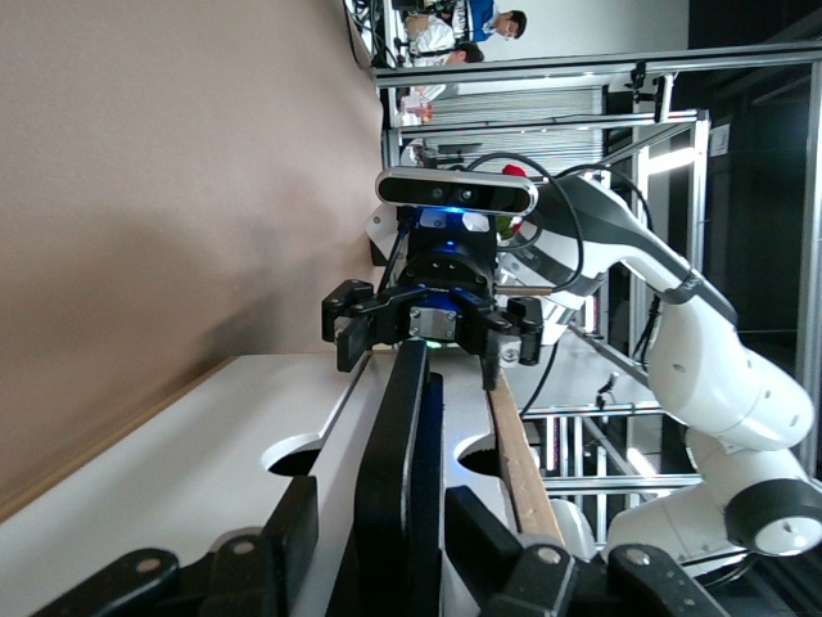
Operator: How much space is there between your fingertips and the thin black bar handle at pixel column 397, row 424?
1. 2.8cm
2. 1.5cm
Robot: 1
